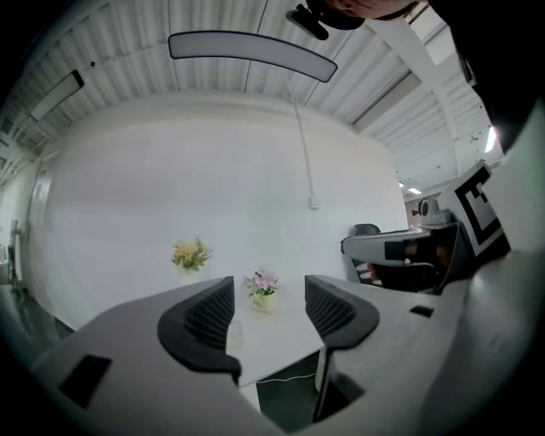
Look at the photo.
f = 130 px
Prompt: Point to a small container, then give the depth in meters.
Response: column 237, row 333, 0.417m

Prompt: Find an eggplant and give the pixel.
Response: Not in this picture.

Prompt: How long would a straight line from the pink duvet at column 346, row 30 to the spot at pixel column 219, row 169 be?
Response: Not visible.

